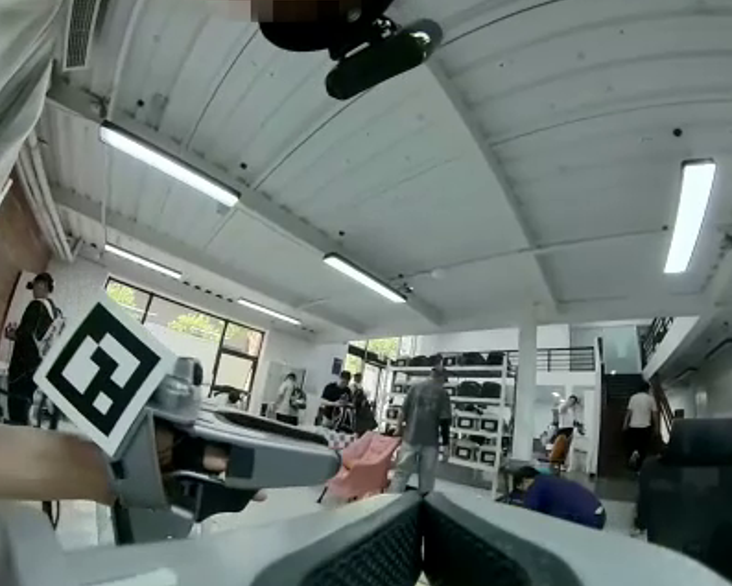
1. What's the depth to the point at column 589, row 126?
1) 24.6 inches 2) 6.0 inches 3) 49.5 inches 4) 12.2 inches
3
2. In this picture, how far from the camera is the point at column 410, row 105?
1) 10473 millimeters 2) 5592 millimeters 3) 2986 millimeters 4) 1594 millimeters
4
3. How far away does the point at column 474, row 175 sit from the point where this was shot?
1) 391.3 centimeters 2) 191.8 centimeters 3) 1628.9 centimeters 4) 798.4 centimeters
2
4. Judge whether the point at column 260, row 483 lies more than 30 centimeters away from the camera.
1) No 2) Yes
1
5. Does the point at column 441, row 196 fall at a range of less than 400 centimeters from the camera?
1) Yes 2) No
1
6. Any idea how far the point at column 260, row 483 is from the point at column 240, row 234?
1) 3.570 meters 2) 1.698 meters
1
